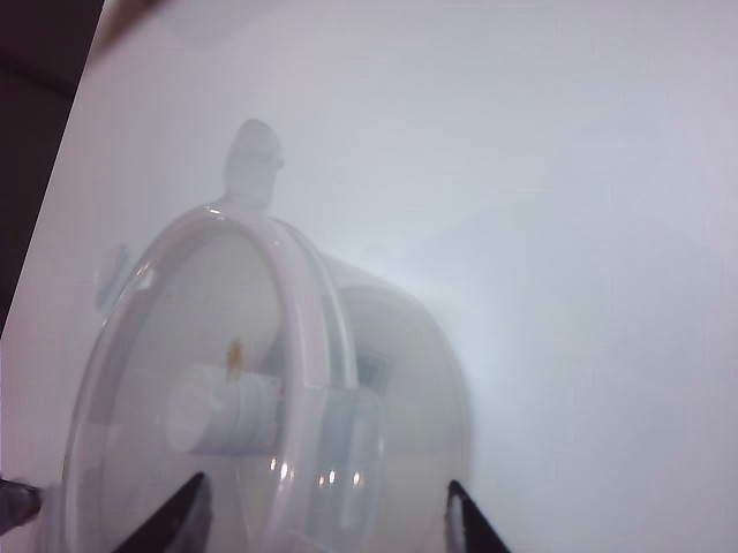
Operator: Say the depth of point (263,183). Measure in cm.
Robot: ~33.6cm
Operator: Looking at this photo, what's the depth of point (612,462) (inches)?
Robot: ~6.1in
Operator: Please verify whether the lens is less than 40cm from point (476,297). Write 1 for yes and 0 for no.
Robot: 1
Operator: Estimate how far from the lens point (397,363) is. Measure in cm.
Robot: ~21.8cm
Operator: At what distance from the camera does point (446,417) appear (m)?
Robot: ~0.197m
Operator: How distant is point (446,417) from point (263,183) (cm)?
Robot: ~20.4cm
